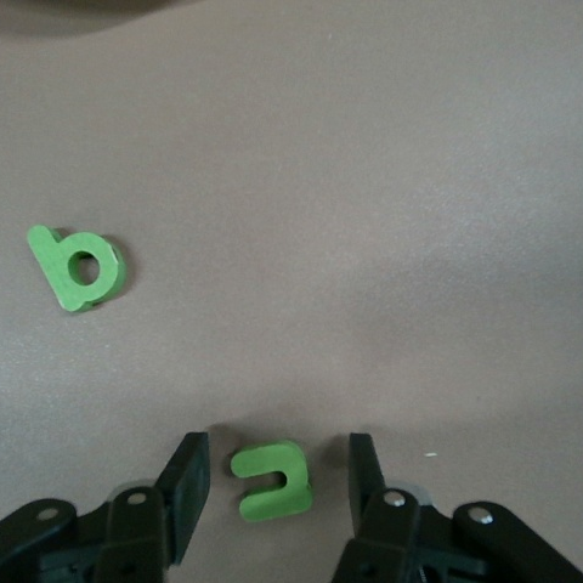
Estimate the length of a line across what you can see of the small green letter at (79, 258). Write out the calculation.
Physical size: about 2.4 cm
Opposite edges: (46, 275), (109, 243)
Size in the image = sqrt((109 - 46)^2 + (275 - 243)^2) = 71 px
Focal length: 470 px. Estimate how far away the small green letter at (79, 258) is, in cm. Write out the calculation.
Distance from the camera = focal length * physical size / size in the image = 470 * 2.4 / 71 = 15.9 cm
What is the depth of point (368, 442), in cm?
15.1
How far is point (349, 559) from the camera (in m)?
0.087
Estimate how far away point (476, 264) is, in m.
0.166
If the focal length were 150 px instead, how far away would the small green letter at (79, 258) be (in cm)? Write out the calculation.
Distance from the camera = focal length * physical size / size in the image = 150 * 2.4 / 71 = 5.1 cm
